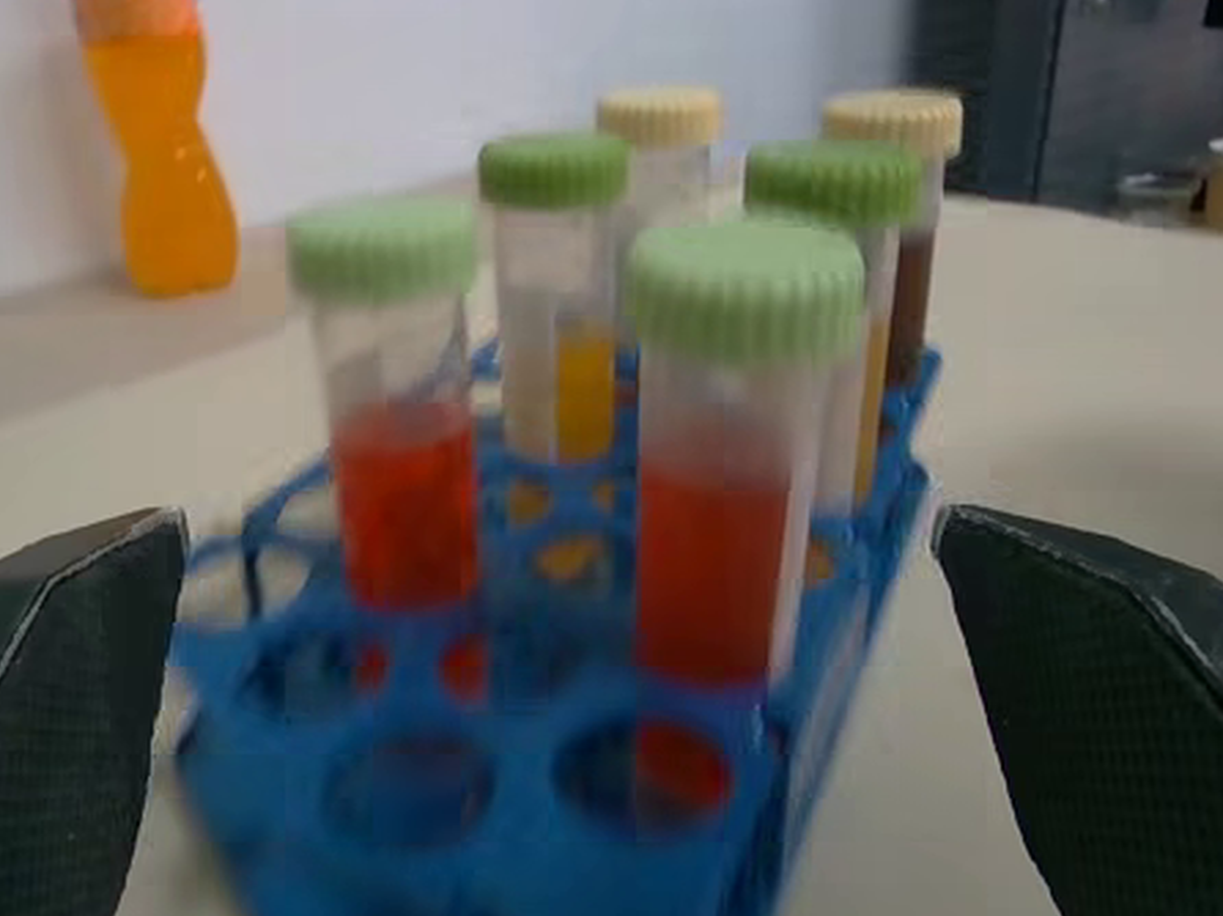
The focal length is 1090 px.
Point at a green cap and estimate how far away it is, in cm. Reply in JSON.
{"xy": [755, 289], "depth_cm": 15.0}
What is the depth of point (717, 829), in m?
0.15
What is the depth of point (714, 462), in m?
0.17
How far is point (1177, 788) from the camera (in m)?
0.07
